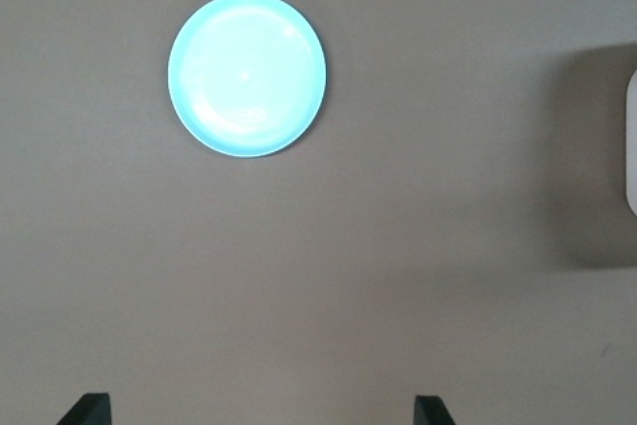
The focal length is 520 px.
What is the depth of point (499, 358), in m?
0.64
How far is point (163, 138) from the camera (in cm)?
63.0
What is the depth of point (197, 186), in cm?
63.6
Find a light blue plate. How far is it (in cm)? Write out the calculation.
Pixel: (246, 58)
Endpoints: (168, 75), (325, 75)
Size in the image = 325 − 168 = 157 px
True size ≈ 18.3 cm
Distance = focal length × true size / size in the image = 520 × 18.3 / 157 = 60.6 cm
